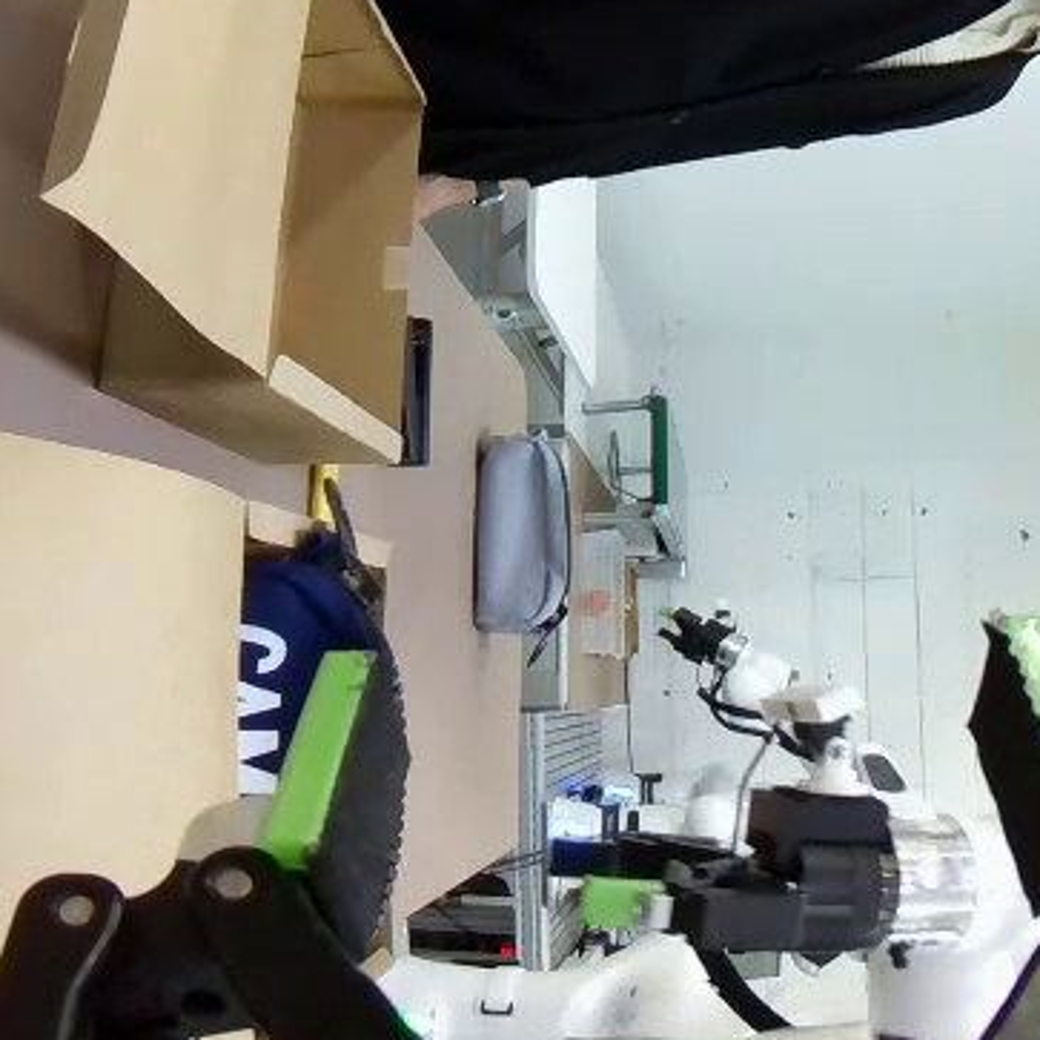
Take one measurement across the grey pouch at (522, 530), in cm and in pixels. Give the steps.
Physical size ≈ 20.7 cm
Edges: (522, 434), (522, 634)
Size in the image = 634 - 434 = 200 px
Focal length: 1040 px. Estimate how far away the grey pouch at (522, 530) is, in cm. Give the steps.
Distance = focal length · physical size / size in the image = 1040 · 20.7 / 200 = 107.6 cm
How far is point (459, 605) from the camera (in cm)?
95.3
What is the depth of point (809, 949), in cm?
48.3
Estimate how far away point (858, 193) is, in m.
3.50
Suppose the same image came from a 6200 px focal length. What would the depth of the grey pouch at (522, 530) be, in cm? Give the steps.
Distance = focal length · physical size / size in the image = 6200 · 20.7 / 200 = 641.7 cm
